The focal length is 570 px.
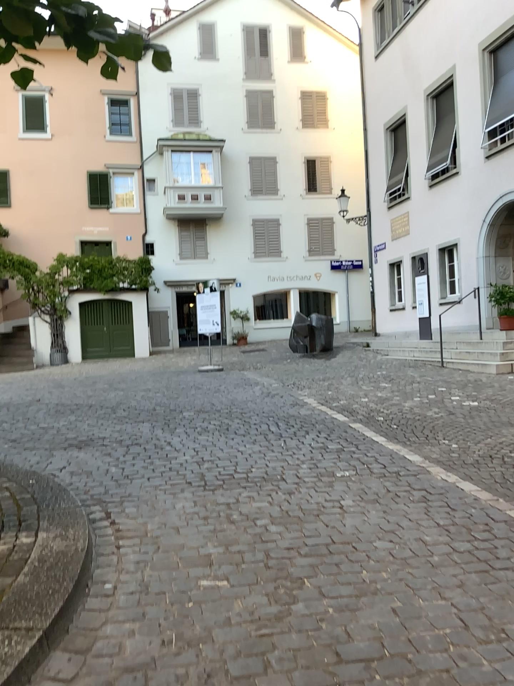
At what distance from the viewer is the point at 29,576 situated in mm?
2652

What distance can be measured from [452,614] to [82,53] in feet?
10.9

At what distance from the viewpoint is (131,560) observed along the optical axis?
3.03 meters

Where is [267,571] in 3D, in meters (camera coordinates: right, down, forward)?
(0.06, 1.21, 2.93)

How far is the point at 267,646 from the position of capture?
2291 mm

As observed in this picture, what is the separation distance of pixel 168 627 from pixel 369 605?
2.98ft

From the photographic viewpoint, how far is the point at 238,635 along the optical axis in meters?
2.36

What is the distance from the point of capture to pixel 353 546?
3254 millimetres

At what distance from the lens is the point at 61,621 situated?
2.38m

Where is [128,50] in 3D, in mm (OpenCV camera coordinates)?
(-726, -1621, 3246)

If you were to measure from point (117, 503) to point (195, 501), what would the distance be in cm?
54

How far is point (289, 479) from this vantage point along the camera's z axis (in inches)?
178

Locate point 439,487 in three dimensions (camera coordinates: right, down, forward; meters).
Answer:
(1.40, 1.16, 4.34)

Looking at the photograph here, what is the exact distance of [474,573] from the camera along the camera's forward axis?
2.96 metres

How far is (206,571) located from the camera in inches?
115
